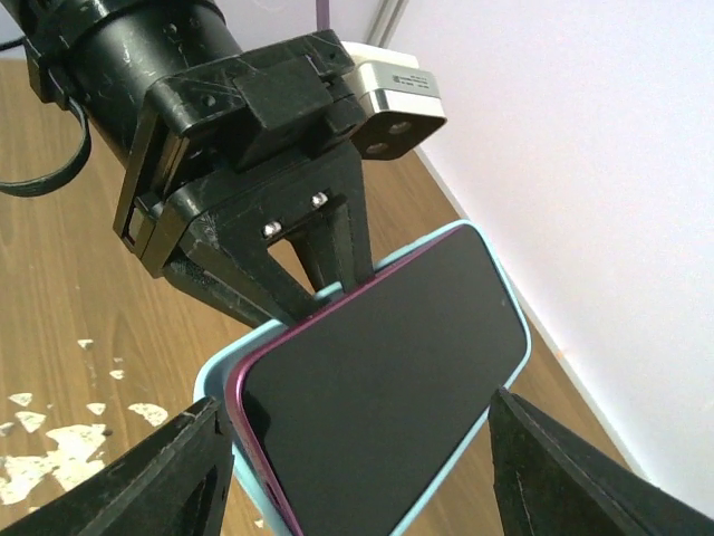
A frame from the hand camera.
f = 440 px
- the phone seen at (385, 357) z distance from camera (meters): 0.15
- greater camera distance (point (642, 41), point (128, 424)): point (642, 41)
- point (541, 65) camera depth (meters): 0.50
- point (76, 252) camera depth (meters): 0.37
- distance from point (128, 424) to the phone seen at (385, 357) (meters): 0.25
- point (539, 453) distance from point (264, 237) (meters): 0.09
